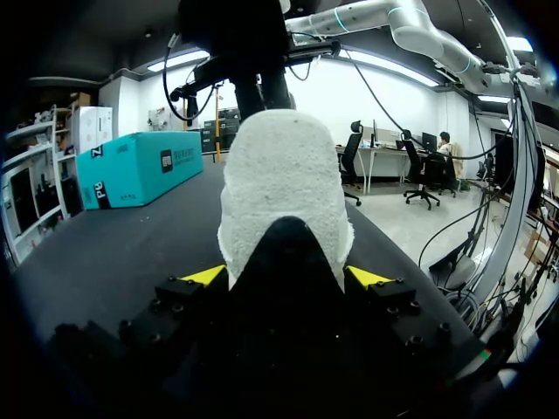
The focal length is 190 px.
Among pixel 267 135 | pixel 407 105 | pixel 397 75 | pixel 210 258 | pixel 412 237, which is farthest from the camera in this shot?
pixel 407 105

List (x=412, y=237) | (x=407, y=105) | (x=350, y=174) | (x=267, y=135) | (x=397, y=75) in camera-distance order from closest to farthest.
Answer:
(x=267, y=135) < (x=412, y=237) < (x=350, y=174) < (x=397, y=75) < (x=407, y=105)

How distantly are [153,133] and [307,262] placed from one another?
434 millimetres

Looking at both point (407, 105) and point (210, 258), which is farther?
point (407, 105)

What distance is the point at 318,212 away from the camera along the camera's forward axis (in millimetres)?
91

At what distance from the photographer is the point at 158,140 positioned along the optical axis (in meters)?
0.347

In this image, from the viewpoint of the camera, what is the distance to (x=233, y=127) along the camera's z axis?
2.535 m

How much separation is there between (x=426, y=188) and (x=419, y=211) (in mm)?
1047

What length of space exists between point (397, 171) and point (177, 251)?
3.977 meters

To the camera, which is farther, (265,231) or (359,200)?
(359,200)

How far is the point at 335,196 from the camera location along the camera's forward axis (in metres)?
0.093

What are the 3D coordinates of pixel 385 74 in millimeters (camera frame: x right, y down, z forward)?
(1974, -2536, 2484)

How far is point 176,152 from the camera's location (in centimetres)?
44.9

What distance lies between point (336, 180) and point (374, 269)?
10.1cm

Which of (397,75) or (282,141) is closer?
(282,141)

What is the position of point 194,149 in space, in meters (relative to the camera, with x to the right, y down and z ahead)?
(-0.318, -0.198, 0.579)

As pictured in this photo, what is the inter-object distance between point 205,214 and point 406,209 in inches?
101.46

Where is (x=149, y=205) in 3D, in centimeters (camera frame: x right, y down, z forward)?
(-28.4, 0.1, 31.5)

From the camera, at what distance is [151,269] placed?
0.460 ft

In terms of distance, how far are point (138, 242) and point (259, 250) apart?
0.681 feet

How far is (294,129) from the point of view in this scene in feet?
0.291

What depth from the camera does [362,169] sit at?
2.968 m

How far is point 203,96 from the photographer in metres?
2.515
